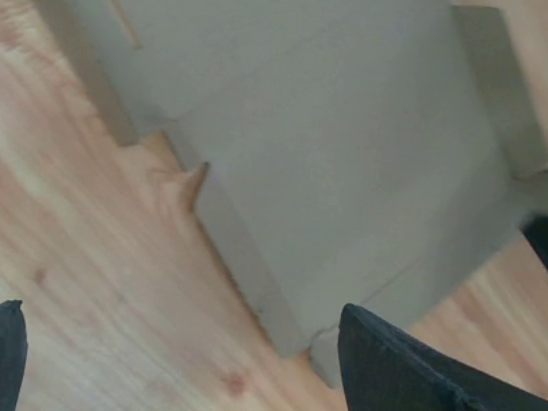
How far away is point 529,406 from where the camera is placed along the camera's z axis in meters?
0.09

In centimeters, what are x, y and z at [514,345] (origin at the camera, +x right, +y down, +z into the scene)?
(17.2, 10.2, 44.4)

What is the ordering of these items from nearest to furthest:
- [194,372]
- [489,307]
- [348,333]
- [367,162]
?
[348,333]
[194,372]
[367,162]
[489,307]

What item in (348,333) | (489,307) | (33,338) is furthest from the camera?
(489,307)

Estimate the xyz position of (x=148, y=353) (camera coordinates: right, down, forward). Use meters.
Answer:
(-0.070, 0.082, 0.314)

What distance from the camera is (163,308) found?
317 mm

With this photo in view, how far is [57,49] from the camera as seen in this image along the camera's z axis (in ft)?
0.94

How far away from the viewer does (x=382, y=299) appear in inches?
15.22

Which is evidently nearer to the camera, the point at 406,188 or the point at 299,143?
the point at 299,143

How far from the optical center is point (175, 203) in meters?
0.32

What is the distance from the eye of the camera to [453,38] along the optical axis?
1.313 feet

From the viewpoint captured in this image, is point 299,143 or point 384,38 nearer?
point 299,143

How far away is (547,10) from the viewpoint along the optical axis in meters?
0.44

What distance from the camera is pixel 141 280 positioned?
0.31 meters

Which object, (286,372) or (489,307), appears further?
(489,307)

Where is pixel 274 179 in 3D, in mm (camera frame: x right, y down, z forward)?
(-1, -15, 346)

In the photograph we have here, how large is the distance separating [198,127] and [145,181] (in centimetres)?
4.2

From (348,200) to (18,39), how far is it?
0.21 m

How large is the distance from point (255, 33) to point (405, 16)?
4.08 inches

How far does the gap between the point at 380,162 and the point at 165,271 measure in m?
0.15

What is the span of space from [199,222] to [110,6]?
0.12 meters

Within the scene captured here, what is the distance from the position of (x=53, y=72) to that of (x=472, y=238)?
0.29m

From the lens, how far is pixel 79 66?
29.0 centimetres
